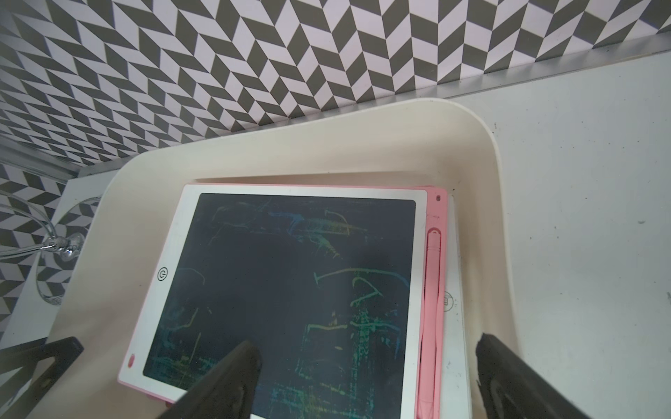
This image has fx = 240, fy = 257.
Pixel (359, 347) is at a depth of 18 centimetres.
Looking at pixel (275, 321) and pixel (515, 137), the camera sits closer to pixel (275, 321).
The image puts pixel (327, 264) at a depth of 19 centimetres.
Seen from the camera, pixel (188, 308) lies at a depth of 21 centimetres.
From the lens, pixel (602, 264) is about 18 centimetres away.
